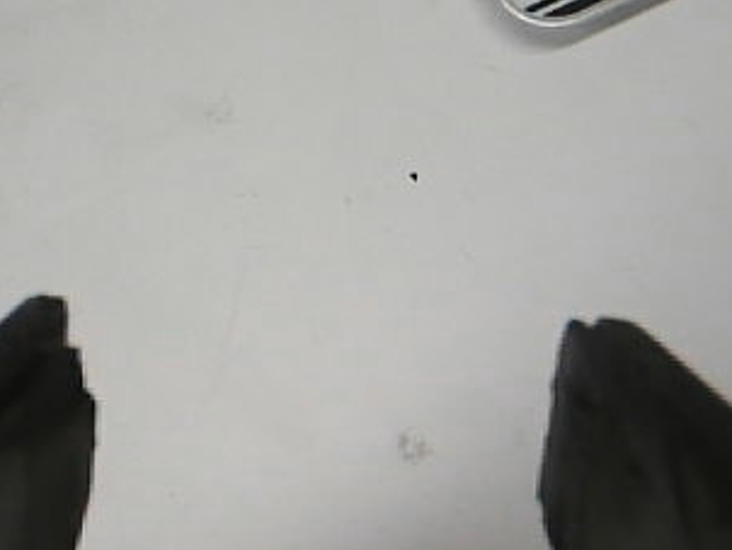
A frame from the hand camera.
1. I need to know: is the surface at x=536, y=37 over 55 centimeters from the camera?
no
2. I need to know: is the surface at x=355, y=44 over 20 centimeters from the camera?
yes
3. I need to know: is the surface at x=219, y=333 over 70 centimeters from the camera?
no
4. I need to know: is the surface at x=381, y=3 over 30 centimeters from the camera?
yes
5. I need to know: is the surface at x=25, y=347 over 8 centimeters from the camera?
yes
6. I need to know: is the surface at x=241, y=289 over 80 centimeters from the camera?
no
